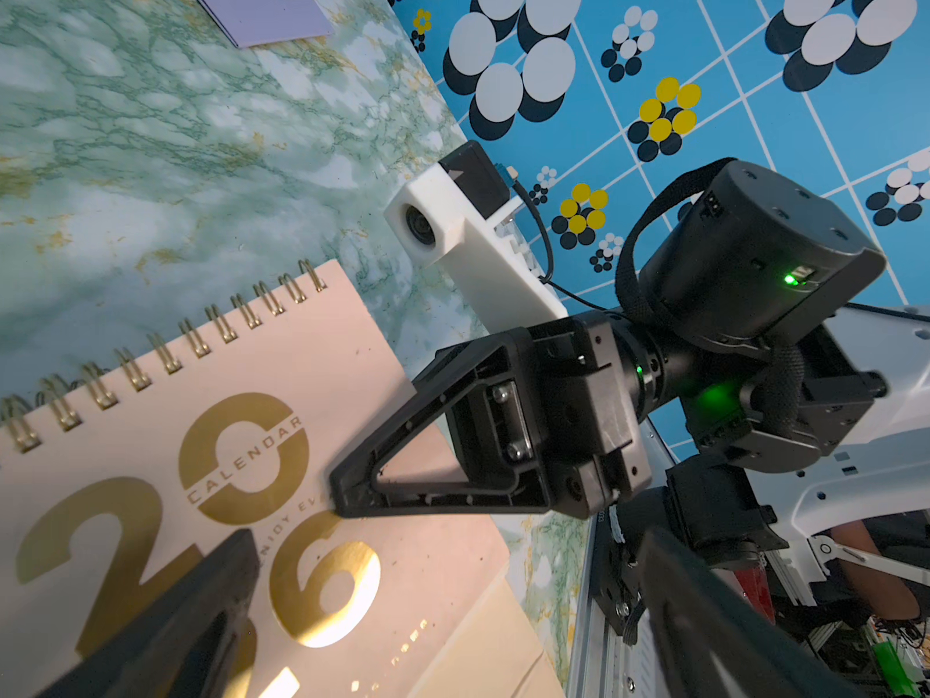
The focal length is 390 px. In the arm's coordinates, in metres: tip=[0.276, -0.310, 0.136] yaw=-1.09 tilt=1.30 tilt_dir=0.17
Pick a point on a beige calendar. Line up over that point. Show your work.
Beige calendar: pixel (29, 539)
Going straight down, the gripper lands at: (318, 578)
Error right in the picture ≈ -0.072 m
Error up in the picture ≈ 0.001 m
Picture right, in the arm's axes = (cos(yaw), sin(yaw)) = (cos(-1.09), sin(-1.09)) = (0.462, -0.887)
Picture up, in the arm's axes = (-sin(yaw), cos(yaw)) = (0.887, 0.462)
Move = error right · picture right + error up · picture up = -0.072 · (0.462, -0.887) + 0.001 · (0.887, 0.462) = (-0.032, 0.064) m
Target = tip + move = (0.276, -0.310) + (-0.032, 0.064) = (0.244, -0.246) m
Length of the move = √((-0.032)² + 0.064²) = 0.072 m
Already lined up (within 0.02 m)? 0.072 ≥ 0.02, so no
